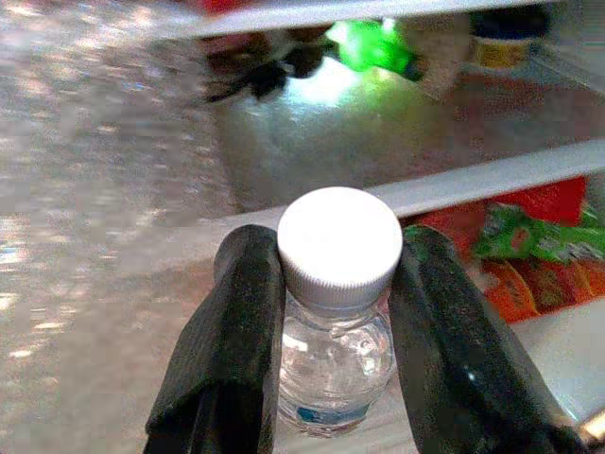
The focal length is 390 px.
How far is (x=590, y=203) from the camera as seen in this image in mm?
440

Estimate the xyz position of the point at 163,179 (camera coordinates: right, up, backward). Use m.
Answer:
(-0.059, 0.017, -0.159)

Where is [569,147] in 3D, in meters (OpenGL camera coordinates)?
(0.238, 0.066, -0.346)

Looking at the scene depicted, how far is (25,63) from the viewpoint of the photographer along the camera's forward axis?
4.44 inches

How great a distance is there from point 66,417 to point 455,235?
1.238ft

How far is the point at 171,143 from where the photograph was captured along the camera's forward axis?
15.9 cm

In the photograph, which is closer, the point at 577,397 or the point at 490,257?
the point at 490,257

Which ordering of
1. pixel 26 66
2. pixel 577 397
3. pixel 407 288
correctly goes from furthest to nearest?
pixel 577 397
pixel 26 66
pixel 407 288

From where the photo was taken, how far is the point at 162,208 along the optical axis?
161 millimetres

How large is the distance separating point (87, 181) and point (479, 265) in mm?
420

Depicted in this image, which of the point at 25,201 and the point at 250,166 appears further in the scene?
the point at 250,166

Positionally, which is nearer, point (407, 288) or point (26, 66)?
point (407, 288)

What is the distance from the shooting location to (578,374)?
0.612 meters

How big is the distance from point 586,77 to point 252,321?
1.880 ft

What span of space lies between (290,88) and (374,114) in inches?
4.51

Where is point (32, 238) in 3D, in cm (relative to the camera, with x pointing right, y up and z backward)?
(-8.7, -0.6, -12.2)

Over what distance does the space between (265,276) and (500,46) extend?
1.763 ft

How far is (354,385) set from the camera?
11.4 cm

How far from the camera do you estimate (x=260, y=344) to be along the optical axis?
0.061m

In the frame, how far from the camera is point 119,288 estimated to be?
152mm

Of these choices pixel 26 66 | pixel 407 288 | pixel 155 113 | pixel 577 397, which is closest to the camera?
pixel 407 288

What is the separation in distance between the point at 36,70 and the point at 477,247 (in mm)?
420

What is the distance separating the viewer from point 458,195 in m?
0.315
